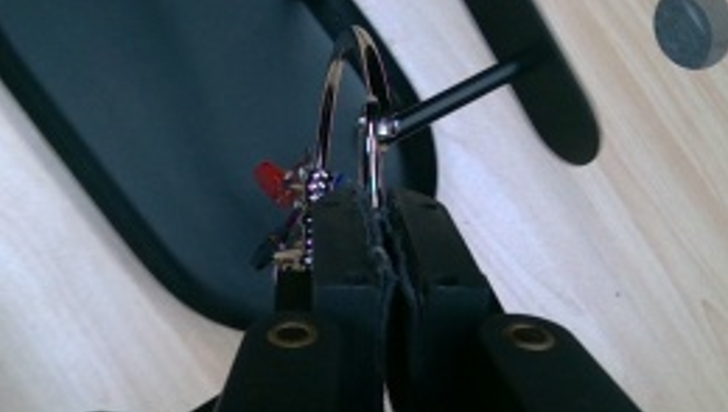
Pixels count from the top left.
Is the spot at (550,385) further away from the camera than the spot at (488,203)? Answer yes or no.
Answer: no
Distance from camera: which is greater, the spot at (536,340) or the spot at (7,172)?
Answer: spot at (7,172)
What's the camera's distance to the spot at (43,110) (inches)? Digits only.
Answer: 11.7
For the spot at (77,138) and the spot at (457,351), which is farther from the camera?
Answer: spot at (77,138)
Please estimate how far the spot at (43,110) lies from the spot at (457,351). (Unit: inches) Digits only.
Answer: 11.2
